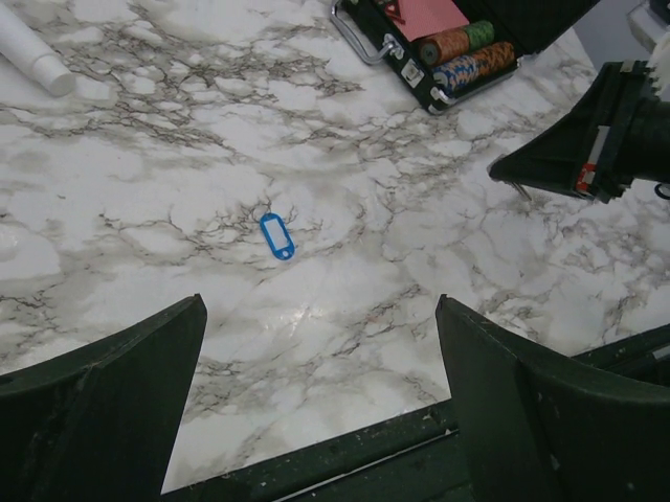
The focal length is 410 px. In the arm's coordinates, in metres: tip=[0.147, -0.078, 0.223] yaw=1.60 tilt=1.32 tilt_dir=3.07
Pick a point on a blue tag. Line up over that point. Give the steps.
Blue tag: at (275, 232)
Where the gripper would land: (232, 381)
Error right in the image ≈ 0.025 m
Error up in the image ≈ 0.138 m
Image right, in the arm's axes = (cos(yaw), sin(yaw)) = (cos(1.60), sin(1.60)) = (-0.029, 1.000)
Image up, in the arm's axes = (-sin(yaw), cos(yaw)) = (-1.000, -0.029)
Move = error right · image right + error up · image up = 0.025 · (-0.029, 1.000) + 0.138 · (-1.000, -0.029) = (-0.139, 0.021) m
Target = tip + move = (0.147, -0.078) + (-0.139, 0.021) = (0.008, -0.057) m
Distance to move = √((-0.139)² + 0.021²) = 0.141 m
Lined up to begin with (within 0.02 m)? 0.141 ≥ 0.02, so no
